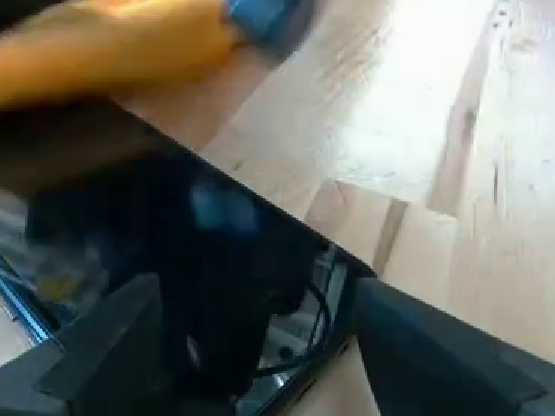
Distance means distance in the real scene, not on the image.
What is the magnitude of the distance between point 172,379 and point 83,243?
0.151ft

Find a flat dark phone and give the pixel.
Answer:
[145,267]

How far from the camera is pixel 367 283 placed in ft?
0.34

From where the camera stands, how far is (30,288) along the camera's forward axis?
0.11 meters

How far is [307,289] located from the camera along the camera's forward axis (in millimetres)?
128

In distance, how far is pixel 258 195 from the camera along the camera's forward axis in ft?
0.49

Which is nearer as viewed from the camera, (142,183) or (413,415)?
(413,415)

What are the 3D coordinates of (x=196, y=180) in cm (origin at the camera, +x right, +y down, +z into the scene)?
(-2.5, -0.9, 14.8)

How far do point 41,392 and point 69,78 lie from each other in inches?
5.11

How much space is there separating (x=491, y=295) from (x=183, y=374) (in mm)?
89

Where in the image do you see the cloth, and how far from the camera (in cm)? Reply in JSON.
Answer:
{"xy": [26, 54], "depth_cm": 14.7}

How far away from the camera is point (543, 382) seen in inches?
2.61

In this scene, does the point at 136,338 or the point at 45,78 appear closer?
the point at 136,338

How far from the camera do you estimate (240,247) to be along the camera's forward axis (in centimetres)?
13.4

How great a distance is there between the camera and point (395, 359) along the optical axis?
0.291ft

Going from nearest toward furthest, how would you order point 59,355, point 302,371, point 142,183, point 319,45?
point 59,355 < point 302,371 < point 142,183 < point 319,45

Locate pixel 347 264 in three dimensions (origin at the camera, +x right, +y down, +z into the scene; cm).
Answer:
(1.8, 1.5, 13.5)

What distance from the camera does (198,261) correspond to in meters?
0.13
